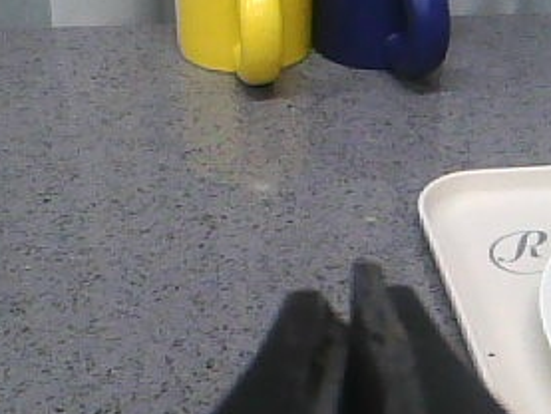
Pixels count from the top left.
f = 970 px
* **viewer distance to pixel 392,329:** 10.6 centimetres
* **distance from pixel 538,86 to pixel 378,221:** 18.5 centimetres
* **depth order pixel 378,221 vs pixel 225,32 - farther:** Pixel 225,32
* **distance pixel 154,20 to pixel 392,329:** 61.0 centimetres
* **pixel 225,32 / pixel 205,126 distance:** 7.6 centimetres
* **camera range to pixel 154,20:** 69.1 centimetres
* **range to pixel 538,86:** 58.6 centimetres
